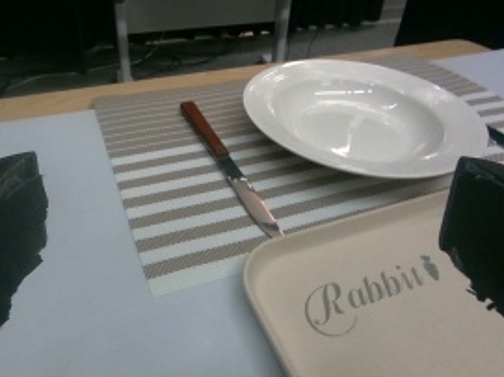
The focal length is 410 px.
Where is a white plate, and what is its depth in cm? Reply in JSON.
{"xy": [359, 116], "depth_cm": 41.3}
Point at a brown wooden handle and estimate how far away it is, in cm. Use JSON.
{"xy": [194, 117], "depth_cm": 39.8}
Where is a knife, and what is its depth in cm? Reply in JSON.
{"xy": [250, 197], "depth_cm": 31.4}
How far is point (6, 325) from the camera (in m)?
0.227
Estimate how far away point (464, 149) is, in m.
0.324
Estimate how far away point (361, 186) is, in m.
0.331
